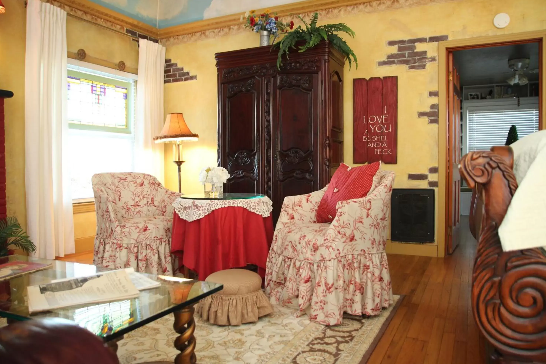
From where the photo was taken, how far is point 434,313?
8.97ft

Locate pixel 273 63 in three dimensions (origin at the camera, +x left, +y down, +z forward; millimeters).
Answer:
(-3, -1277, 4664)

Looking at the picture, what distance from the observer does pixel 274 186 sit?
465cm

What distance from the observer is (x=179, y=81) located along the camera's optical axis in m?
6.00

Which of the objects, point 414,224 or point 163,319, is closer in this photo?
point 163,319

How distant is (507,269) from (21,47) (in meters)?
4.79

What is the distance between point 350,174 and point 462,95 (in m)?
6.93

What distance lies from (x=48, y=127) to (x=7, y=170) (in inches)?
22.8

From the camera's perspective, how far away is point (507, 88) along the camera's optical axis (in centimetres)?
844

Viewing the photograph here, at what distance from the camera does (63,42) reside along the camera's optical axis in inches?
183

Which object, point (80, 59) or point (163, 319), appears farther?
point (80, 59)

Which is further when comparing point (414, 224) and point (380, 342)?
point (414, 224)

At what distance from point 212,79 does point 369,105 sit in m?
2.18

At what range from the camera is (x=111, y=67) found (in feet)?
17.6

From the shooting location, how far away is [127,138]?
5698 mm

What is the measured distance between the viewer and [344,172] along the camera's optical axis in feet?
10.3

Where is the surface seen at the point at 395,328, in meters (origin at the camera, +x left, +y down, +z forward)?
(-0.70, 0.84, 2.48)

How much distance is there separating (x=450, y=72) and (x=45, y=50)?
13.8 feet

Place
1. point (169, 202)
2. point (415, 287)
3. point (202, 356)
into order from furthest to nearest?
1. point (169, 202)
2. point (415, 287)
3. point (202, 356)

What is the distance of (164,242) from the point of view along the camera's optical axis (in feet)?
11.7

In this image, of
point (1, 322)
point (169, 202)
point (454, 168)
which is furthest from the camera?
point (454, 168)

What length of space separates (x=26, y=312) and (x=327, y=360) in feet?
4.29

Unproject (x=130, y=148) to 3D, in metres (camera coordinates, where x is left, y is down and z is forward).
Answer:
(1.90, -0.45, 5.75)
